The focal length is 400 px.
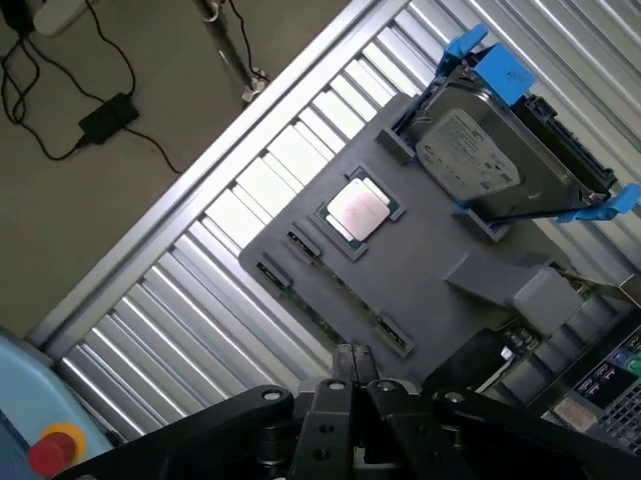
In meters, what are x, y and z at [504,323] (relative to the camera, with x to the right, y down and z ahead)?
(0.147, 0.063, 0.312)

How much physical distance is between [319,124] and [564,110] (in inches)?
8.58

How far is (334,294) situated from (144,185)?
3.492 feet

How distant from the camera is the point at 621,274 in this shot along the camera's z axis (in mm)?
350

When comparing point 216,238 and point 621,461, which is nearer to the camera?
point 621,461

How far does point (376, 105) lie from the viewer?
1.143 ft

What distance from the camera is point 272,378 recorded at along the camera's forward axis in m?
0.356

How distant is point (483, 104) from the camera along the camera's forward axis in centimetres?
19.8

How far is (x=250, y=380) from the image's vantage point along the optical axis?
1.171 ft

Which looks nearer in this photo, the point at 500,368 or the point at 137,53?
the point at 500,368

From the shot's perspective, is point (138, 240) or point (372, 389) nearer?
point (372, 389)

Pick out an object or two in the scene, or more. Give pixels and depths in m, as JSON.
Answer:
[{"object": "grey plastic fixture", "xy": [441, 251], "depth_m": 0.343}, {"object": "square silver processor chip", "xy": [356, 210], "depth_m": 0.329}, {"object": "ram", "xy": [333, 305], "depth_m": 0.346}]

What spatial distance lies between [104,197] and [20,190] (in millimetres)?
277

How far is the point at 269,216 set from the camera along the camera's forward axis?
354 millimetres

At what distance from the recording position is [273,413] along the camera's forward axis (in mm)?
98

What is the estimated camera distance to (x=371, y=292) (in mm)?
344

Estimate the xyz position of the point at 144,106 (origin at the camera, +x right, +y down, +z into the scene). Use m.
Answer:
(-0.542, -0.429, 1.212)

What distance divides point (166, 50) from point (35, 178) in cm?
58.0
